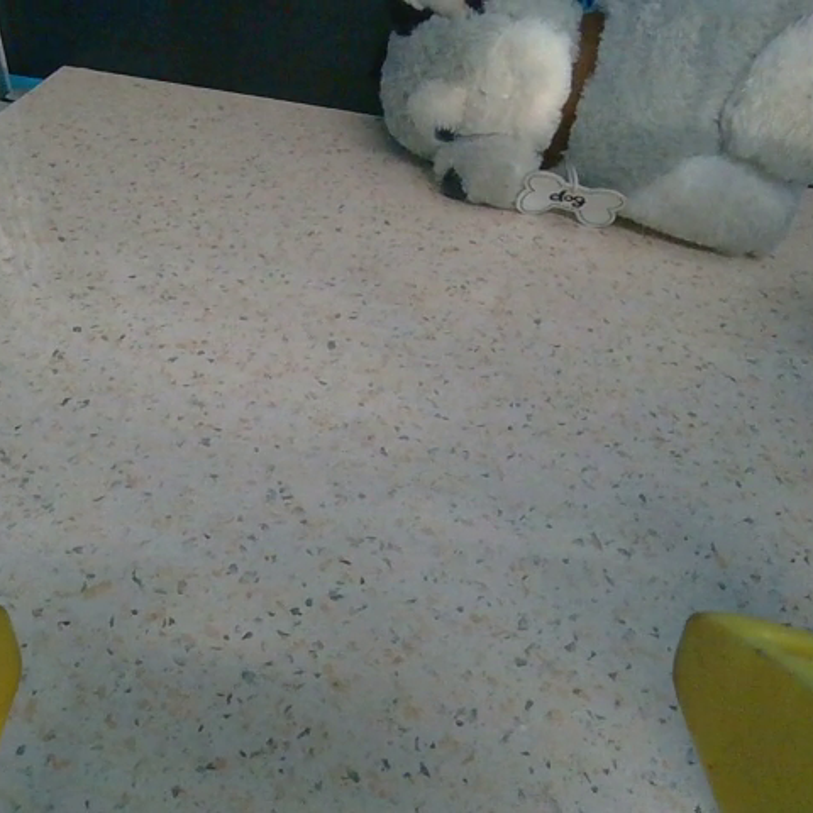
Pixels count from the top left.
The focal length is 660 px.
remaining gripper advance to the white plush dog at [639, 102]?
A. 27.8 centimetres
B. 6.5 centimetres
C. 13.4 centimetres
A. 27.8 centimetres
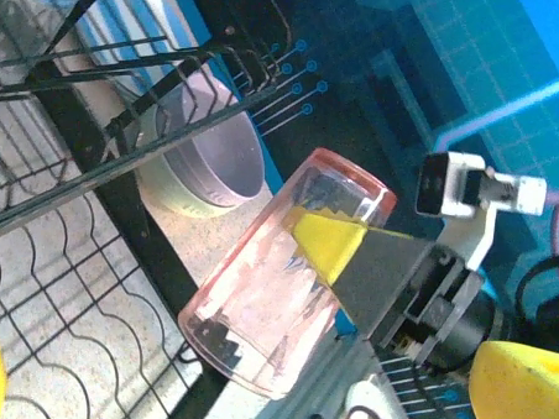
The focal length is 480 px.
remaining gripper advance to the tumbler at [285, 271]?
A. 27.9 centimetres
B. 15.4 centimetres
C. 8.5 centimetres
B. 15.4 centimetres
